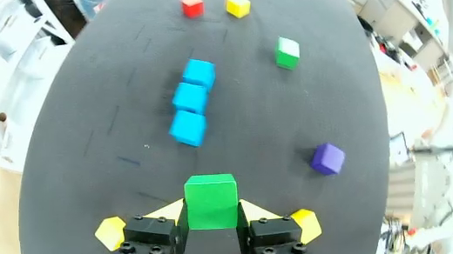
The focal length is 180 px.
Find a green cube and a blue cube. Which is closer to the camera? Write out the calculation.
Green cube: at (210, 194), depth ~ 10.4 cm
Blue cube: at (199, 71), depth ~ 22.2 cm
Depths: 10.4 < 22.2
Closer to the camera: green cube
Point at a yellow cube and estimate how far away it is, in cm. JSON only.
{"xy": [237, 6], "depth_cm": 27.0}
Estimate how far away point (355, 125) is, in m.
0.23
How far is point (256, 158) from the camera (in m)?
0.22
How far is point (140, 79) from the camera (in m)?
0.26
